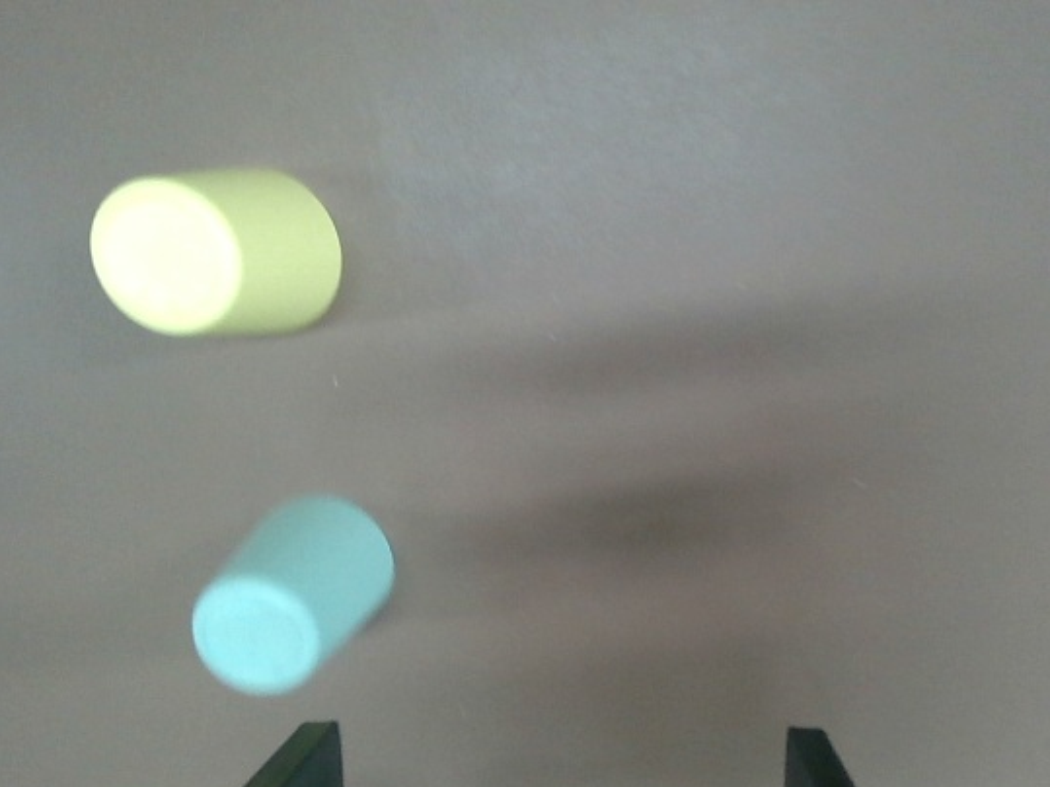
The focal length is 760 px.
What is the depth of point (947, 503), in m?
0.392
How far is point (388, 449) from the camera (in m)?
0.385
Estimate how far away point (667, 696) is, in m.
0.427
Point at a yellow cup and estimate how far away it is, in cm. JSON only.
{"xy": [223, 252], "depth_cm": 27.8}
